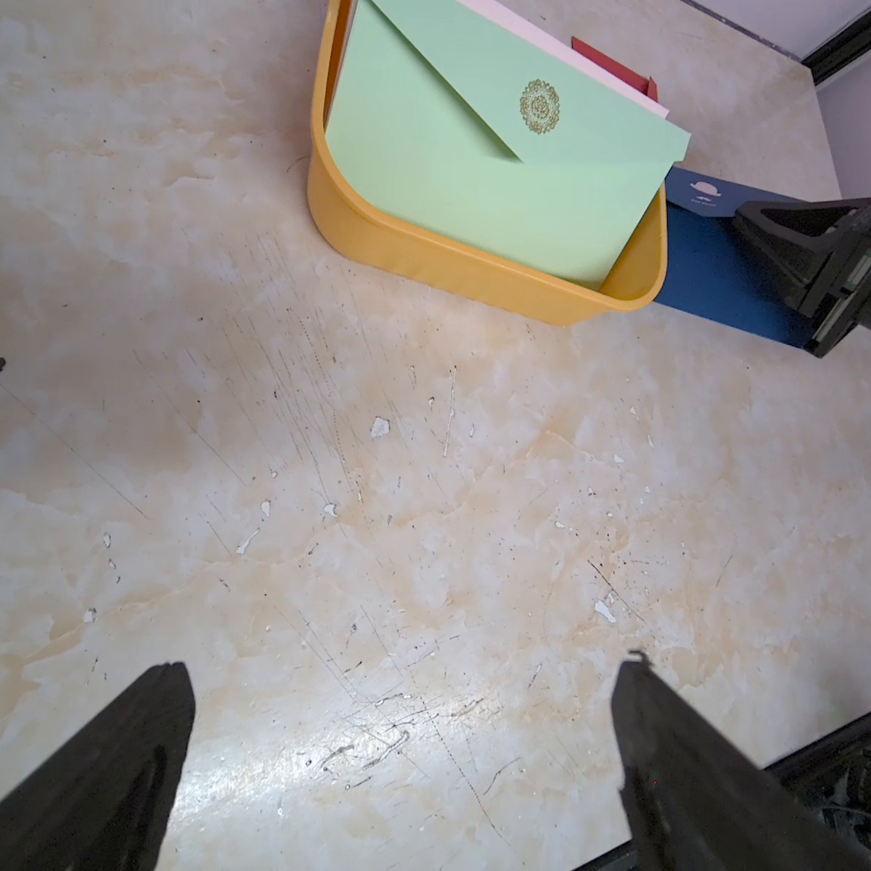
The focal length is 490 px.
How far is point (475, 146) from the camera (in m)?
0.284
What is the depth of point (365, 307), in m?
0.307
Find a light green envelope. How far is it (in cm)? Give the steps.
Pixel: (446, 143)
Endpoints: (342, 61), (634, 228)
Size in pixels = √((634 − 342)² + (228 − 61)²) = 336 px
Real size ≈ 20.6 cm
Distance from the camera = focal length × real size ÷ size in pixels = 490 × 20.6 ÷ 336 = 30.0 cm
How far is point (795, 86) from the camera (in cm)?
62.7
